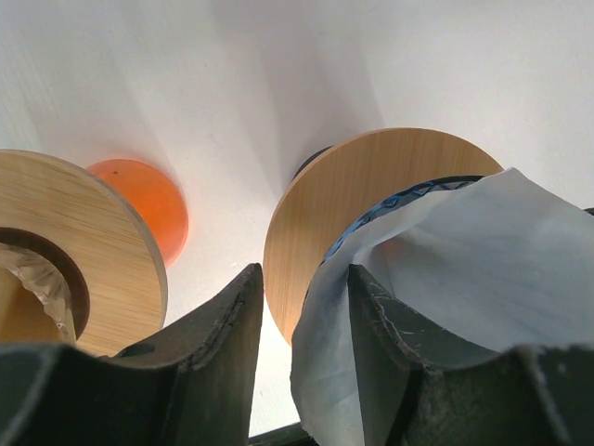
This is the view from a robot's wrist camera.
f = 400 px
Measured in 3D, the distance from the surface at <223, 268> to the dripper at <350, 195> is 17.6 centimeters.
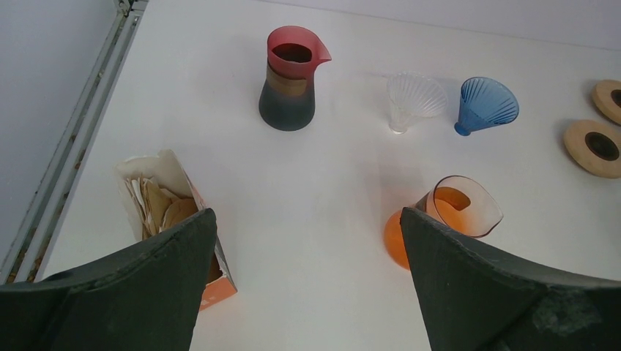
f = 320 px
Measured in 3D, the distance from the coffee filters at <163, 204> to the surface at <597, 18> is 93.1 centimeters.
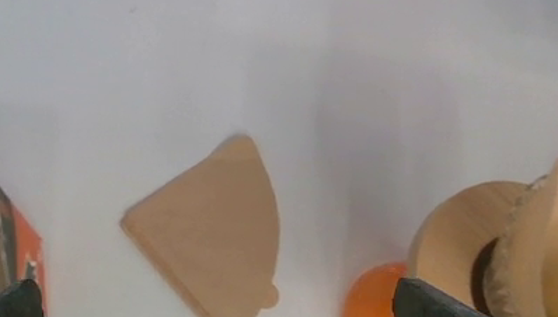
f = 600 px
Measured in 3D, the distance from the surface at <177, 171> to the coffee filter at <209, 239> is 5.5 centimeters.
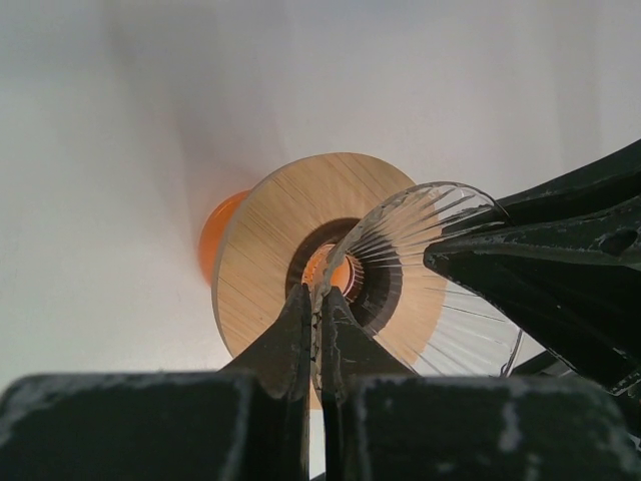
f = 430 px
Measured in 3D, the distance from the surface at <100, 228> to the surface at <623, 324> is 28.0 centimeters.
